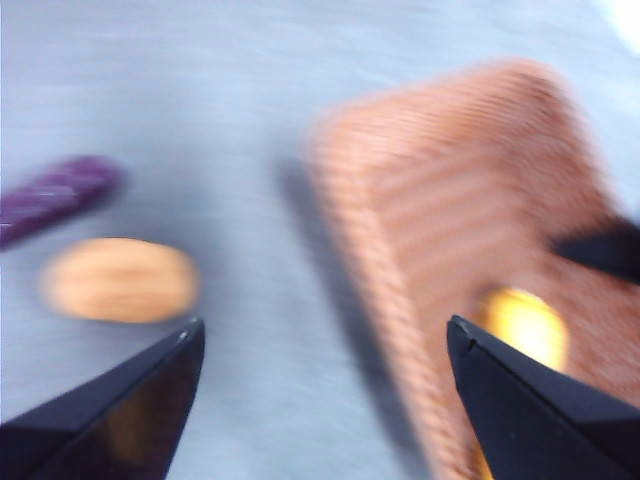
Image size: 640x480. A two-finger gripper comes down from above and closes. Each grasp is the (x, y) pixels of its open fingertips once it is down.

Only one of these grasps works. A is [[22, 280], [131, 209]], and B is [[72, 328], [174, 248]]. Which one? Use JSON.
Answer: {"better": "B", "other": "slips"}

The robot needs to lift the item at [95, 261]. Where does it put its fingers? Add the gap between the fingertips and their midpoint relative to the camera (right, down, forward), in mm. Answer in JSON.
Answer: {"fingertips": [[120, 340], [132, 238]], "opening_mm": 81, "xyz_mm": [-149, 34, 337]}

